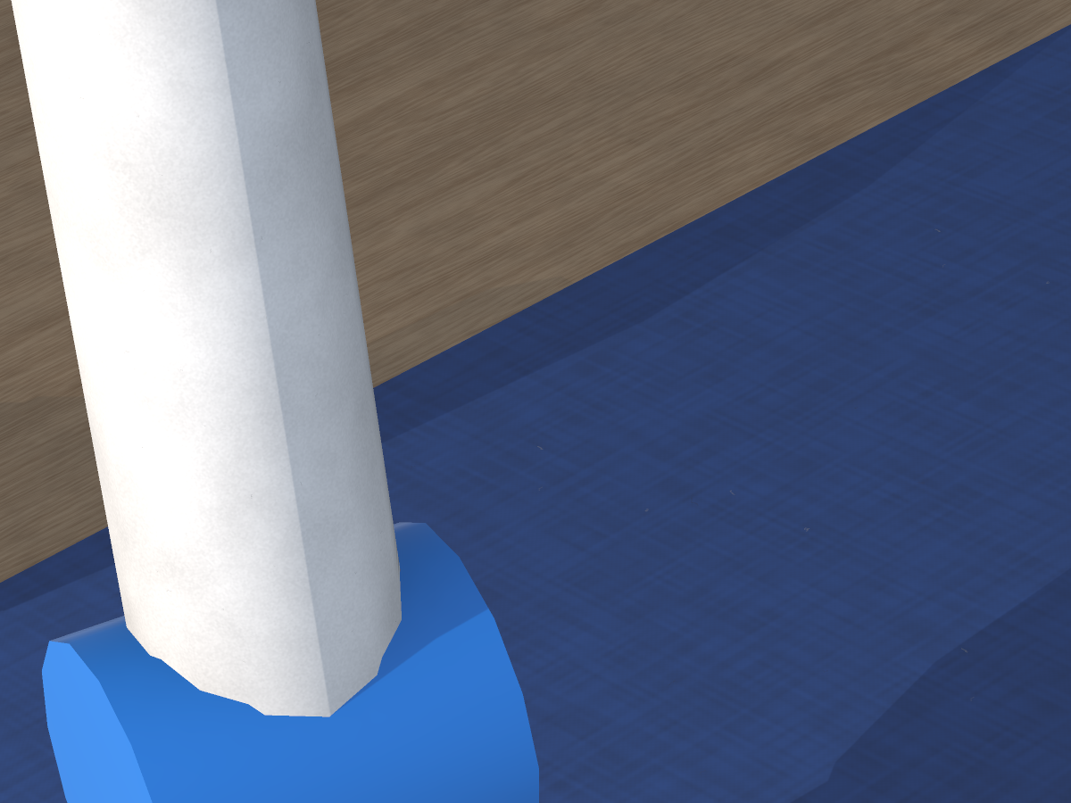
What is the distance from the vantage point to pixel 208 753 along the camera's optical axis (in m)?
1.03

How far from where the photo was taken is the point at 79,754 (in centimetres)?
107.7

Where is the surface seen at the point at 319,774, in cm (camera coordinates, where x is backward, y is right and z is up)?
(-103.9, -5.1, -8.8)

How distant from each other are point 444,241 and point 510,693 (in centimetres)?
189.2

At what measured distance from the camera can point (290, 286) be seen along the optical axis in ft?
3.26

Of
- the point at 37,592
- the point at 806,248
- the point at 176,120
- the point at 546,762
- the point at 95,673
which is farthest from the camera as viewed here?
the point at 806,248

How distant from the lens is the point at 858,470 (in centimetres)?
142.0

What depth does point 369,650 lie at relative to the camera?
1043mm

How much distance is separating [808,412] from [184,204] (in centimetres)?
51.2

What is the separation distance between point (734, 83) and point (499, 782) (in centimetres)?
207.4

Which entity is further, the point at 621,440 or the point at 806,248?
the point at 806,248

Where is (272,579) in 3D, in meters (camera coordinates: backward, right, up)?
(-1.022, -0.061, -0.041)

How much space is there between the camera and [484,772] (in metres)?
1.06

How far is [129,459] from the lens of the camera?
101.5cm

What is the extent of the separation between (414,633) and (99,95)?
166 millimetres

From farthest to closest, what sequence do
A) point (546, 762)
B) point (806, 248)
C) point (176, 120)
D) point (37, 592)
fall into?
point (806, 248), point (37, 592), point (546, 762), point (176, 120)

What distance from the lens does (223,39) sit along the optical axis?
96.0 centimetres

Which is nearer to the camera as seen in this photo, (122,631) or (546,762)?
(122,631)

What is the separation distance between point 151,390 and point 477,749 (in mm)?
126

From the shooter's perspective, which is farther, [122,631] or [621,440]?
[621,440]

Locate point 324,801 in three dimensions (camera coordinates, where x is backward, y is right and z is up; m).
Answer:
(-1.040, -0.050, -0.095)

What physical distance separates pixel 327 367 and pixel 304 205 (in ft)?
0.14

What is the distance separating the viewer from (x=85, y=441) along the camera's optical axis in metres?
2.75
